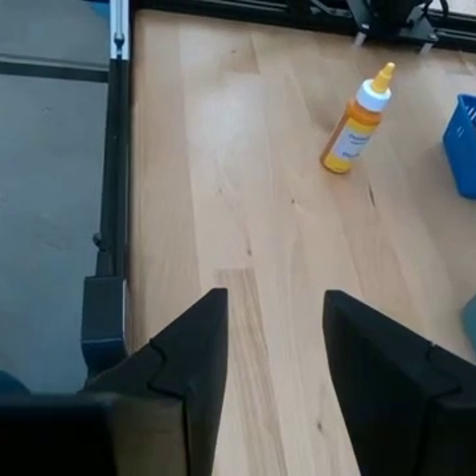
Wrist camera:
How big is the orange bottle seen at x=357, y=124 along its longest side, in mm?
Approximately 116 millimeters.
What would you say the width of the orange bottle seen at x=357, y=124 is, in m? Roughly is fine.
About 0.03 meters, judging by the image.
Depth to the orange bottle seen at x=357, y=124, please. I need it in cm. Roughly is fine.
About 39 centimeters from the camera.
